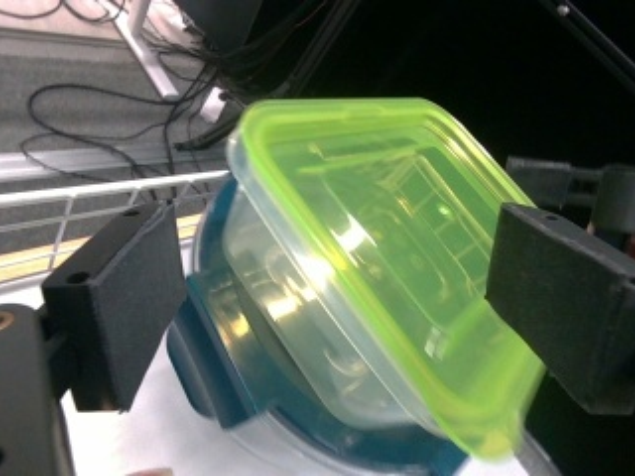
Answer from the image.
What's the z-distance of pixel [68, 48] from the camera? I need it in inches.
61.7in
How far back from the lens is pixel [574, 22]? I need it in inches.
43.5in
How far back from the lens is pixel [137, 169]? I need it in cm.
142.3cm
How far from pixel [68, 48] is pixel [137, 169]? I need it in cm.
59.2cm
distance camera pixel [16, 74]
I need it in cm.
136.3cm
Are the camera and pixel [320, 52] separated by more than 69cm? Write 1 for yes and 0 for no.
1
